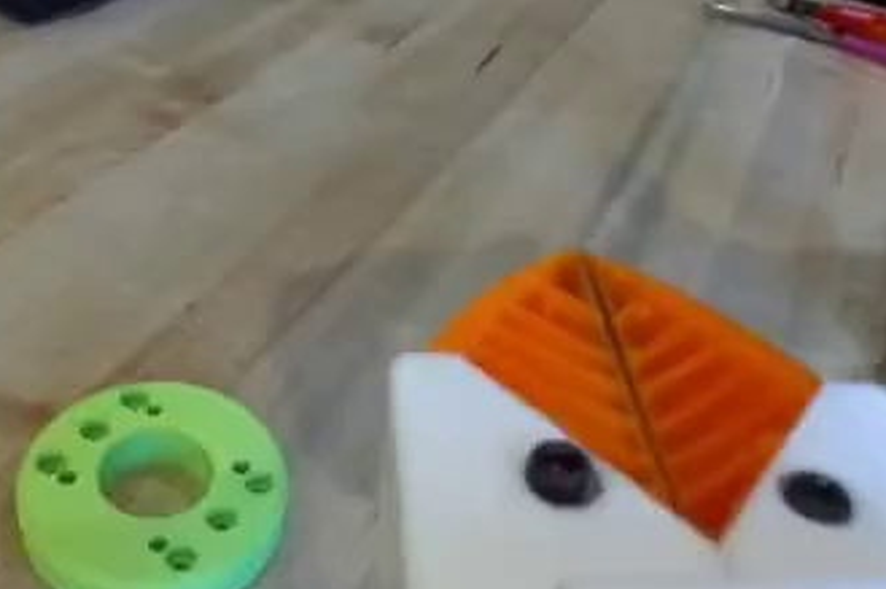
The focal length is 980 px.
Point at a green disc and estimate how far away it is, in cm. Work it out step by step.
Position in the image: (152, 477)
Opposite edges: (17, 501), (284, 501)
Span in pixels = 284 - 17 = 267 px
Physical span: about 8.5 cm
Depth = focal length * physical span / span in pixels = 980 * 8.5 / 267 = 31.2 cm
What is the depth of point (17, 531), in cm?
32.5
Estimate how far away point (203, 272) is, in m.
0.45
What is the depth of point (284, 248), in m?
0.47
